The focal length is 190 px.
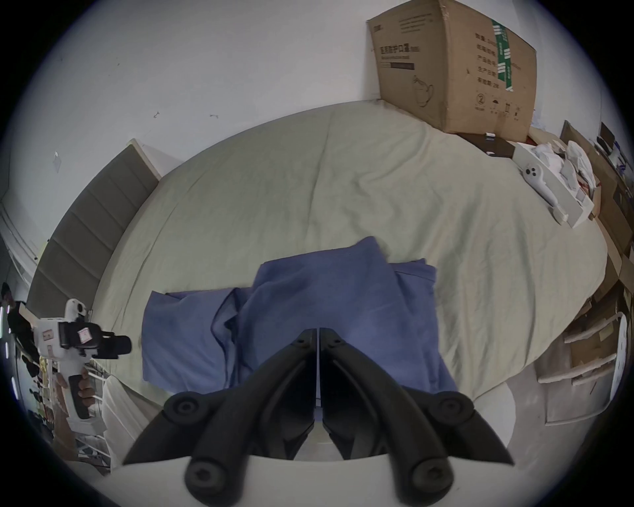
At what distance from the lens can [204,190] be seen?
0.492m

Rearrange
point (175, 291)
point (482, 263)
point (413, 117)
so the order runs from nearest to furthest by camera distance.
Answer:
point (482, 263), point (175, 291), point (413, 117)

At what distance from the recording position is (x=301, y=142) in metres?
0.512

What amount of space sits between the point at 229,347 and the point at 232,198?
1.128 ft

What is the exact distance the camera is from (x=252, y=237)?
31.0 cm

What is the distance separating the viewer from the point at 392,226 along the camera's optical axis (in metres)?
0.257

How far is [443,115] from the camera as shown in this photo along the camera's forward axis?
0.391 m

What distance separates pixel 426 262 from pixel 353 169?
24.7cm

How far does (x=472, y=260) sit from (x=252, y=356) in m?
0.300

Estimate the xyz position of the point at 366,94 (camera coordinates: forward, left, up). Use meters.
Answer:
(0.768, -0.271, 0.878)

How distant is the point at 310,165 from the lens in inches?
16.03

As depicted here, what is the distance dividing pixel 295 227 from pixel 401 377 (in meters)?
0.251

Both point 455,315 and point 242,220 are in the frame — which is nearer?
point 455,315

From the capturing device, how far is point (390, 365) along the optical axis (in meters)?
0.139

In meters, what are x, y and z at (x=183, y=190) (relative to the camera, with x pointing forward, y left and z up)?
(0.567, 0.504, 0.240)

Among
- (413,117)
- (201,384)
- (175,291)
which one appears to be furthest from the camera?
(413,117)

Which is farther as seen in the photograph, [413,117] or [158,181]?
[158,181]

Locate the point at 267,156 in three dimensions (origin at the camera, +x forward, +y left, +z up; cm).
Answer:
(50.4, 14.8, 29.4)

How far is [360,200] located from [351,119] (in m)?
0.483

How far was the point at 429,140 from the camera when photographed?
0.389 m

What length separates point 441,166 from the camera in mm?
317

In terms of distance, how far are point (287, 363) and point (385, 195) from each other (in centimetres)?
30.0

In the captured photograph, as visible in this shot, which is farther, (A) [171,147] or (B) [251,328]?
(A) [171,147]
